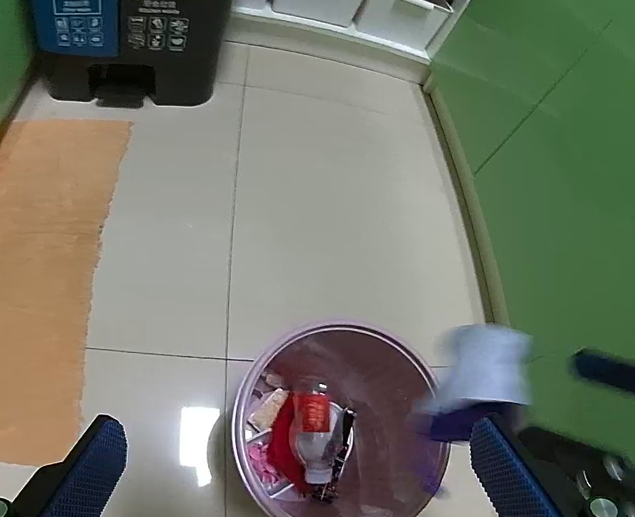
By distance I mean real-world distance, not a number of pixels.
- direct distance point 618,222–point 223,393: 588 mm
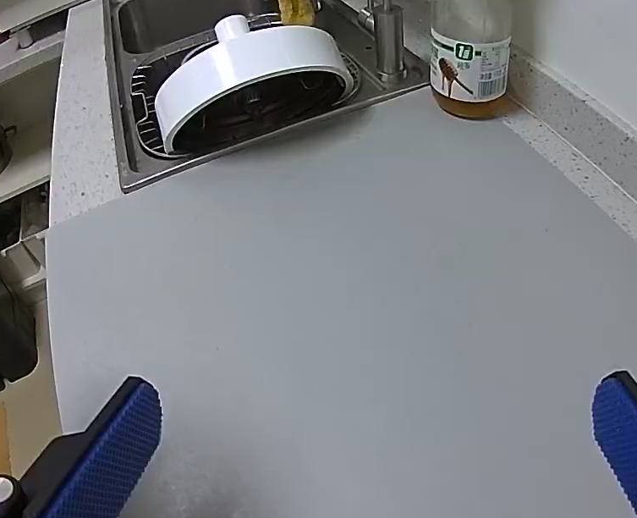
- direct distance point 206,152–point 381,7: 265 mm
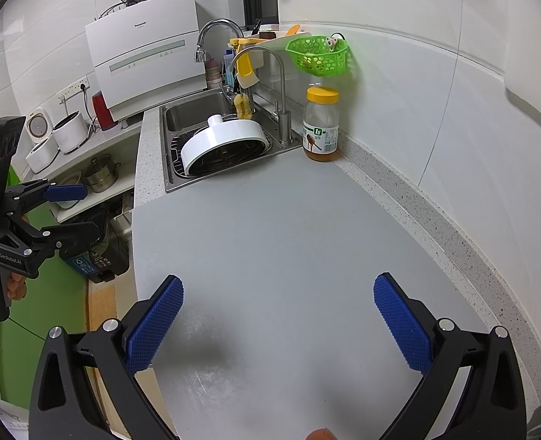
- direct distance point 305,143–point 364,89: 198 mm
